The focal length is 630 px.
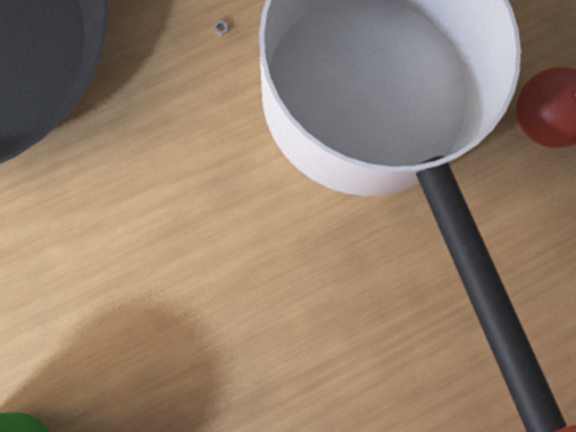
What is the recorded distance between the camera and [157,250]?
467 millimetres

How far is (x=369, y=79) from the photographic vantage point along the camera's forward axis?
492mm

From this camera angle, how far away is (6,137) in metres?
0.470

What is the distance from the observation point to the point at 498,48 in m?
0.431

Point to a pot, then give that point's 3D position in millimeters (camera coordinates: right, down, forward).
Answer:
[402,96], at (90, -94, 491)

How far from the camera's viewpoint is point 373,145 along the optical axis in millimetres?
483

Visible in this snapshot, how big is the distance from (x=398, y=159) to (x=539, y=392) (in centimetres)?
20.6

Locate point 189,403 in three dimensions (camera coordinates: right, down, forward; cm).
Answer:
(-7.0, 13.3, 45.1)

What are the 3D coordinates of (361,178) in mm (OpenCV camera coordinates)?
(49, -25, 419)

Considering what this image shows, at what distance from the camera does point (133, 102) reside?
48.3cm

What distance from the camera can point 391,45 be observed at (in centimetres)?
49.7

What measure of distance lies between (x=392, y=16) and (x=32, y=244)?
0.326 m

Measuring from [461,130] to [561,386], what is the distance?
208 mm

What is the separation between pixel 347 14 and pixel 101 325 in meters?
0.303

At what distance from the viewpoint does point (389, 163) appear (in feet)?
1.580
